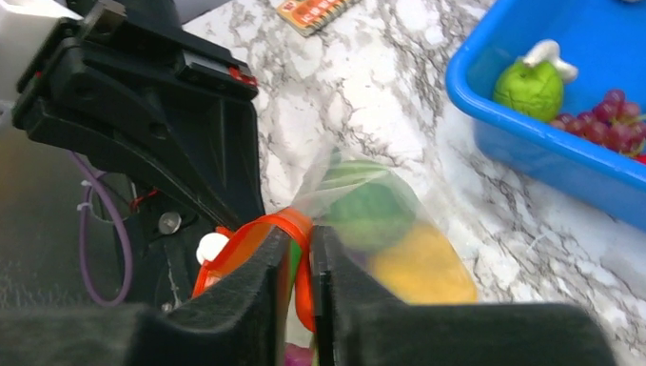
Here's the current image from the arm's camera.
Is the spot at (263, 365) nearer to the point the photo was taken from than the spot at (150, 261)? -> yes
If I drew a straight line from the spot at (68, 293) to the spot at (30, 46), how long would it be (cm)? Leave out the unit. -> 43.3
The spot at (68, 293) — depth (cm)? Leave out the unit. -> 50.0
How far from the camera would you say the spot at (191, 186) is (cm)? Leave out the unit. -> 20.0
